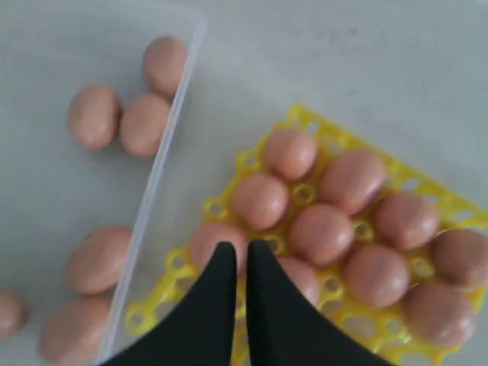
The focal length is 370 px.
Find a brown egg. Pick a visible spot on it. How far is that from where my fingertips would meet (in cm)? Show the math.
Where the fingertips would meet: at (241, 266), depth ≈ 12.0 cm
Brown egg: at (95, 266), depth ≈ 26.3 cm
Ahead = object depth − fingertip depth = 26.3 − 12.0 = 14.3 cm
Right of the fingertips ≈ -10.2 cm
Down from the fingertips ≈ 3.7 cm
Total distance = √(ahead² + right² + down²) = √(14.3² + (-10.2)² + 3.7²) = 18.0 cm
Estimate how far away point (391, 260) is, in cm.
24.0
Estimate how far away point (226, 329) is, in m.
0.073
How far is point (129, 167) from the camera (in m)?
0.324
